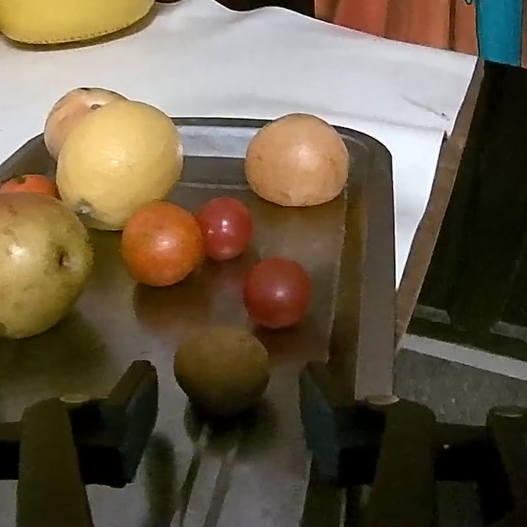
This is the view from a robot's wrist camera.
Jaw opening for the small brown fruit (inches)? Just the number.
1.0
